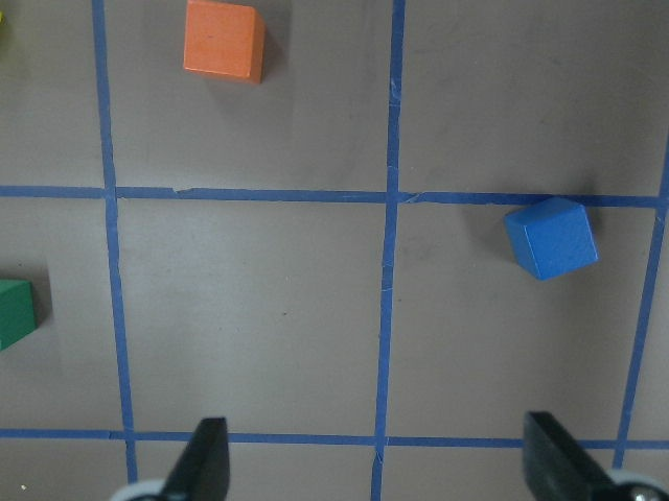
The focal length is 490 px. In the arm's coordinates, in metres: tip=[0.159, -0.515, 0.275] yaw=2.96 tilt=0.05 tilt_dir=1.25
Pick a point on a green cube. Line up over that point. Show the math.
Green cube: at (17, 313)
Spot straight below the gripper: (352, 266)
Offset right in the image ≈ -0.294 m
Offset up in the image ≈ -0.032 m
Image right, in the arm's axes = (cos(yaw), sin(yaw)) = (cos(2.96), sin(2.96)) = (-0.984, 0.181)
Image up, in the arm's axes = (-sin(yaw), cos(yaw)) = (-0.181, -0.984)
Move = offset right · image right + offset up · image up = -0.294 · (-0.984, 0.181) + (-0.032) · (-0.181, -0.984) = (0.295, -0.022) m
Target = tip + move = (0.159, -0.515) + (0.295, -0.022) = (0.454, -0.537) m
Distance to move = √(0.295² + (-0.022)²) = 0.296 m
Lined up to begin with (within 0.02 m)? 0.296 ≥ 0.02, so no
